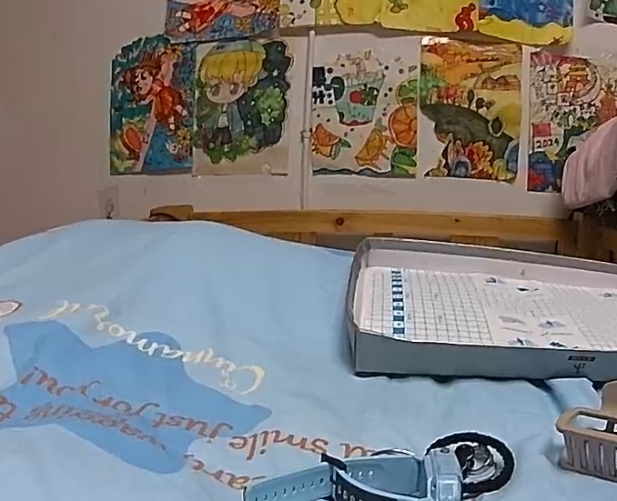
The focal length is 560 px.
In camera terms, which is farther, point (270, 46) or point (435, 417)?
point (270, 46)

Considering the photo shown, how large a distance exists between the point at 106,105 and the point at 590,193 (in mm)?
1243

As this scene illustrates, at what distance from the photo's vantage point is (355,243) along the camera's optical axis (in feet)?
4.510

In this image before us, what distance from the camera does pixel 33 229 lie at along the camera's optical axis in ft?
5.042

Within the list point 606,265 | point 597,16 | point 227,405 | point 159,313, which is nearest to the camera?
point 227,405

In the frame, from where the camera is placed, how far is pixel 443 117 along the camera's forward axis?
1346 mm

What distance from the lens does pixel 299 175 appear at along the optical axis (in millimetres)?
1414

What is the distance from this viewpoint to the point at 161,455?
0.282 metres

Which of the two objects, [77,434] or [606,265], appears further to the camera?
[606,265]

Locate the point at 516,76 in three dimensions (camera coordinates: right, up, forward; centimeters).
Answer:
(49.7, 45.8, 130.5)

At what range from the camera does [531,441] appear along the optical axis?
1.049ft

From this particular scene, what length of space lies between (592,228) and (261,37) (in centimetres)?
95.1

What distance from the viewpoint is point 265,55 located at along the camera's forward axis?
4.527ft

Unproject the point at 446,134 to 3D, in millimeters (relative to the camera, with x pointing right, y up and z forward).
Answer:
(330, 297, 1351)

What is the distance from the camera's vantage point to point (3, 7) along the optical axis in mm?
1447

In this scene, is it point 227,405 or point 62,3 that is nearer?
point 227,405

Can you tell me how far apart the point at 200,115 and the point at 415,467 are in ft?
4.217

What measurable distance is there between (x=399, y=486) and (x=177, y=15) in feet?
4.639

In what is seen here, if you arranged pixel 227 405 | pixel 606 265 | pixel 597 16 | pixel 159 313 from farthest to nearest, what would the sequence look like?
pixel 597 16
pixel 606 265
pixel 159 313
pixel 227 405

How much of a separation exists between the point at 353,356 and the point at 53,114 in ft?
4.570

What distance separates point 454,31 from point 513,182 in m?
0.418

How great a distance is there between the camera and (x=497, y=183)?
53.16 inches

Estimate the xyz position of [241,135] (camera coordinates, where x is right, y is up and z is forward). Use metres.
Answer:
(-0.176, 0.295, 1.418)
